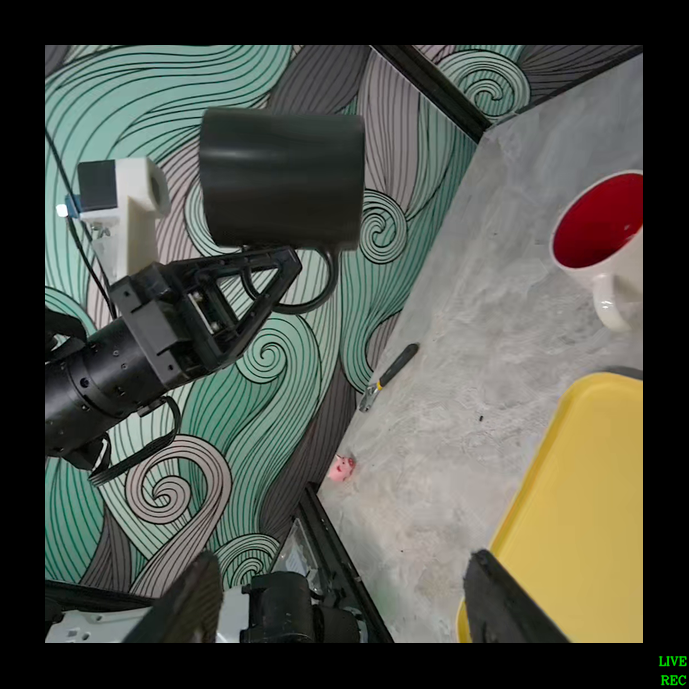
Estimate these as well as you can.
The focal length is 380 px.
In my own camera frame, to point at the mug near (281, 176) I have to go up.
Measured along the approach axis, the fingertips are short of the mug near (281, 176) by 185 mm.
